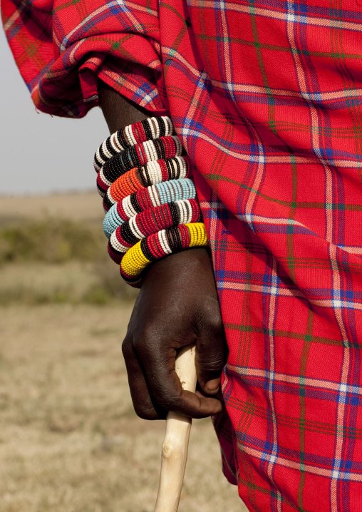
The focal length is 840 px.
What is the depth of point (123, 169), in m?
0.729
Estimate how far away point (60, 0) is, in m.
0.734
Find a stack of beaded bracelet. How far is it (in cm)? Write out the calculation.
Pixel: (147, 197)
Endpoints: (140, 284), (141, 121)
Size in pixels = √((141 − 140)² + (284 − 121)²) = 163 px
True size ≈ 13.9 cm
Distance from the camera = focal length × true size ÷ size in pixels = 840 × 13.9 ÷ 163 = 71.6 cm
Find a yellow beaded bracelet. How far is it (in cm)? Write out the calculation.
Pixel: (157, 249)
Endpoints: (120, 267), (204, 227)
Size in pixels = √((204 − 120)² + (267 − 227)²) = 93 px
True size ≈ 7.8 cm
Distance from the camera = focal length × true size ÷ size in pixels = 840 × 7.8 ÷ 93 = 70.5 cm
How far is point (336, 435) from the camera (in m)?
0.652
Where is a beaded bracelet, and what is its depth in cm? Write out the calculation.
Pixel: (147, 201)
Endpoints: (103, 221), (192, 181)
Size in pixels = √((192 − 103)² + (221 − 181)²) = 98 px
True size ≈ 8.3 cm
Distance from the camera = focal length × true size ÷ size in pixels = 840 × 8.3 ÷ 98 = 71.1 cm
